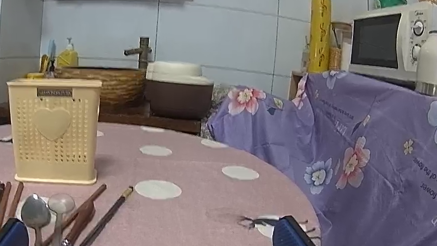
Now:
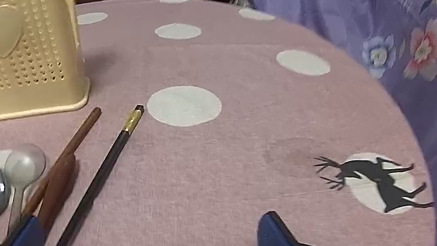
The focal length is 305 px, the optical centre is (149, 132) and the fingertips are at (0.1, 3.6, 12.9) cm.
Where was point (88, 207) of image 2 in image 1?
[103, 226]
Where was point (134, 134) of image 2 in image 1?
[128, 199]
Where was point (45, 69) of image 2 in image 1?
[75, 154]
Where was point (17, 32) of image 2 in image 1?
[64, 127]
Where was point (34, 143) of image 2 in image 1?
[63, 197]
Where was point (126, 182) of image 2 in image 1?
[124, 218]
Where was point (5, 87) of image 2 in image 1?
[46, 160]
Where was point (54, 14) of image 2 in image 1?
[91, 122]
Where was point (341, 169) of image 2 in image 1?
[253, 221]
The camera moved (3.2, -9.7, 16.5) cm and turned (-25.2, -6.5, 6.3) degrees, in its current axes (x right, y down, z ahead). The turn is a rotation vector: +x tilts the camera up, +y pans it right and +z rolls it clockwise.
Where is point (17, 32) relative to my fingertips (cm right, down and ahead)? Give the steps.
Match in image 1: (64, 127)
Lens distortion: too large to triangulate
Estimated depth ≈ 24.6 cm
Right of the camera ≈ -12.0 cm
Down from the camera ≈ -9.0 cm
From the fingertips = (right, down, depth) − fingertips = (-12.0, -9.0, 24.6) − (0.1, 3.6, 12.9) = (-12.1, -12.6, 11.7) cm
Between the fingers? no
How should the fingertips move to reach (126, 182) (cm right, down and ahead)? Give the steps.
Match in image 1: (124, 218)
Lens distortion: small
Without the rotation = (124, 218) rotated by (25.2, 6.5, -6.3) degrees = (161, 82)
Disparity in y = 82 − 182 = -100 px
Pixels from centre = 82 − 132 = -50 px
Depth = (focal length × move down − pixels from centre × move ahead) / disparity = (305 × (-9.7) − (-50) × 16.5) / (-100) = (-2958.5 − (-825)) / (-100) = -2133.5 / (-100) = 21.3 cm
Right of the camera = (x − centre x) × depth / focal length = (126 − 149) × 21.3 / 305 = -1.6 cm
Down from the camera = (y − centre y) × depth / focal length = (182 − 132) × 21.3 / 305 = 3.5 cm
From the fingertips = (right, down, depth) − fingertips = (-1.6, 3.5, 21.3) − (0.1, 3.6, 12.9) = (-1.7, -0.1, 8.4) cm
Between the fingers? no
